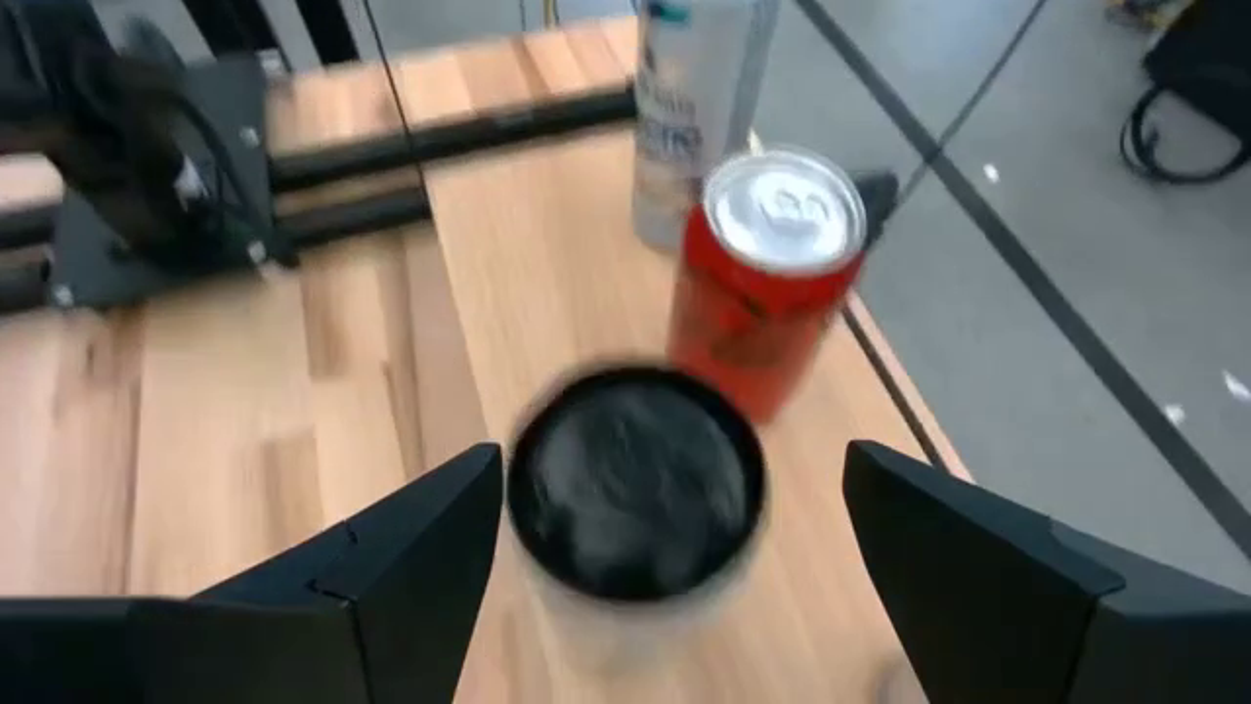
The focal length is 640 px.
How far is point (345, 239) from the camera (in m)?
0.418
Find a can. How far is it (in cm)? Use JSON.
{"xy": [775, 225], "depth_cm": 21.2}
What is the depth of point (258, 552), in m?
0.316
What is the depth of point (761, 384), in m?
0.260
